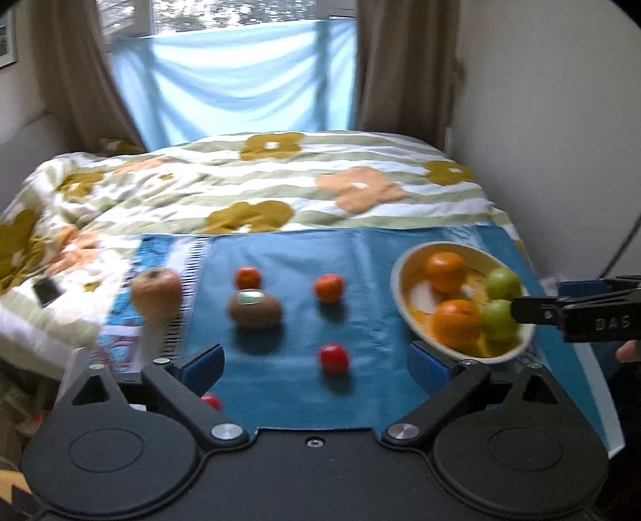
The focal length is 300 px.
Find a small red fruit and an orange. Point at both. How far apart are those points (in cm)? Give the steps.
Small red fruit: at (332, 355), depth: about 29.8 cm
Orange: at (446, 270), depth: about 35.4 cm
Offset in the image plane: about 17.2 cm
Depth offset = 35.4 - 29.8 = 5.6 cm
Distance = sqrt(offset in the image plane^2 + depth offset^2) = sqrt(17.2^2 + 5.6^2) = 18.1 cm
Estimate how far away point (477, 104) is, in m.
1.043
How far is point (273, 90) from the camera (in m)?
1.353
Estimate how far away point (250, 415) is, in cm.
27.1
